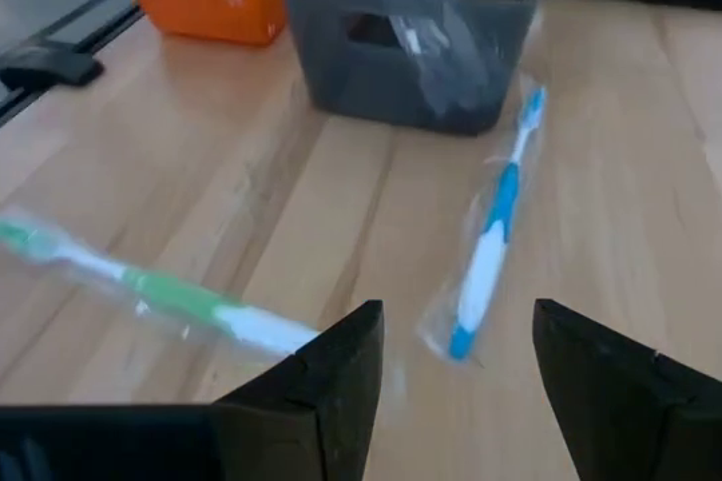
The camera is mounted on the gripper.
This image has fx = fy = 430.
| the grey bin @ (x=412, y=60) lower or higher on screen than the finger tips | higher |
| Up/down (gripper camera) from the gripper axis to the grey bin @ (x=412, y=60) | up |
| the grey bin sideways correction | left by 1.3 cm |
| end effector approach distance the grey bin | 15.7 cm |
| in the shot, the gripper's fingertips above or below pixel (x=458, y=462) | above |
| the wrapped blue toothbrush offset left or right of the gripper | right by 2.5 cm |
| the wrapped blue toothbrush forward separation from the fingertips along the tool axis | 9.6 cm |
